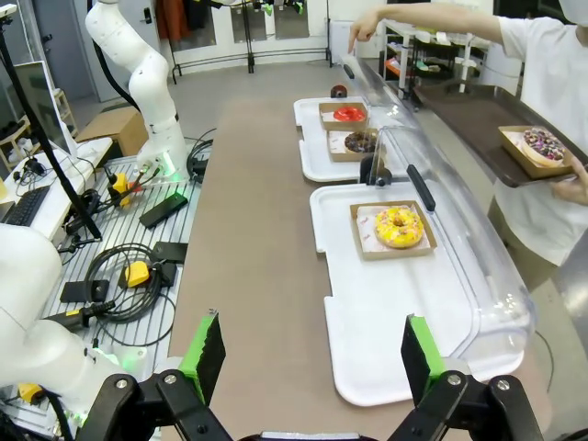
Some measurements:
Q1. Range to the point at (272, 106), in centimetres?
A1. 110.0 centimetres

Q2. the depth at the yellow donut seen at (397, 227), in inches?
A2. 23.9 inches

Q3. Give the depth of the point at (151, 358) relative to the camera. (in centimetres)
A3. 62.2 centimetres

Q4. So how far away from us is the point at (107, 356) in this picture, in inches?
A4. 23.6 inches

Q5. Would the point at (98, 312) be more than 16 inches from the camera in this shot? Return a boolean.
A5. true

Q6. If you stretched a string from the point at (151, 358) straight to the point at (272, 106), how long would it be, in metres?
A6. 0.876 metres

